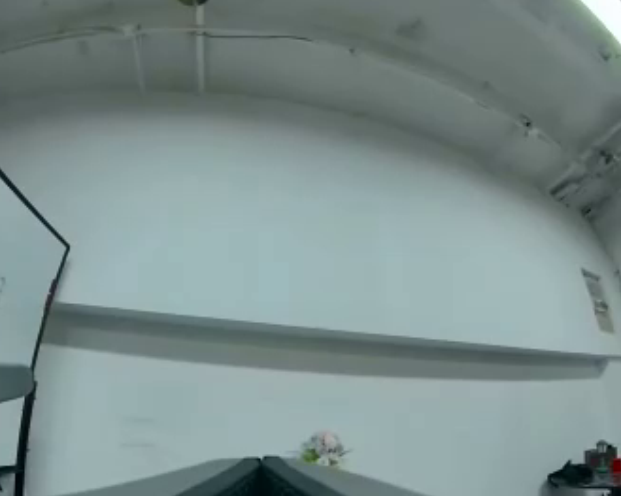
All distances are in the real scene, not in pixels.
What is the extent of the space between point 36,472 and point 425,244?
2156mm

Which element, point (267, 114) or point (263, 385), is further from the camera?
point (267, 114)

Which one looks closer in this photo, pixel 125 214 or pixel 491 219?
pixel 125 214

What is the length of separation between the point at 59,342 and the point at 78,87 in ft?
6.21

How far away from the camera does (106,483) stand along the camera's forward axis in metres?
0.67

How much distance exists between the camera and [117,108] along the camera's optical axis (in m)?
1.60

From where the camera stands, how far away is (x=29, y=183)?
113.5 cm

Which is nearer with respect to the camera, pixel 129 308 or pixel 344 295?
pixel 129 308

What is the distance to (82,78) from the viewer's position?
5.248ft

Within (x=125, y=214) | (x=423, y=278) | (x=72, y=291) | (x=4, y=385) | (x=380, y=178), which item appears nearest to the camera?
(x=4, y=385)

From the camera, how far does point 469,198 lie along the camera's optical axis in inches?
76.63

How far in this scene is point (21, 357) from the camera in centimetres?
61.1

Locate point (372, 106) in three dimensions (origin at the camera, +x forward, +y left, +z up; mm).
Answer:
(2067, -460, 1030)

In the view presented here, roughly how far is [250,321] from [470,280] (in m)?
1.23

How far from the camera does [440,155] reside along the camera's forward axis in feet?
7.05

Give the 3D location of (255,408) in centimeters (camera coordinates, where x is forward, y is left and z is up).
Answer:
(101.0, 21.1, -64.5)

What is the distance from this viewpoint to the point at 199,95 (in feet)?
6.01

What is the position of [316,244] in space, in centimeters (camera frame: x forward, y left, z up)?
(134.3, -2.7, 1.9)

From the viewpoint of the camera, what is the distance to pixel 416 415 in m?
1.18

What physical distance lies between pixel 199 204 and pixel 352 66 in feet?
4.51

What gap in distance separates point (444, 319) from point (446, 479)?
0.79 metres

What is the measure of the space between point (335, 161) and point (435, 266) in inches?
32.38

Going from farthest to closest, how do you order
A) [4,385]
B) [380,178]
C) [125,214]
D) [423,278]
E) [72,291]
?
[380,178], [423,278], [125,214], [72,291], [4,385]
